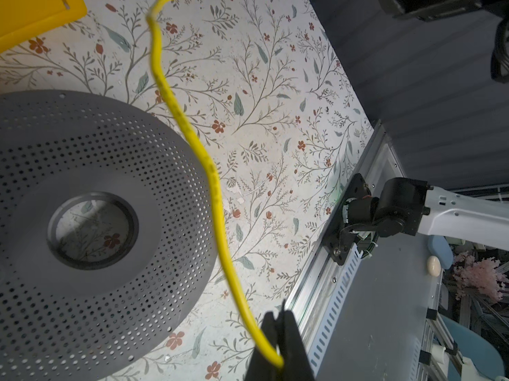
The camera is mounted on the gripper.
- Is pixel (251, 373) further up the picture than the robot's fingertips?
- no
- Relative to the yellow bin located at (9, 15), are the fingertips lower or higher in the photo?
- lower
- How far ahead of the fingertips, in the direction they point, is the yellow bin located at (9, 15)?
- 15.6 centimetres
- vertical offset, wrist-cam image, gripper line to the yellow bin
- 12.2 centimetres up
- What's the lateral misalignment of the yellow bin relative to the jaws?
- 20.2 centimetres to the left
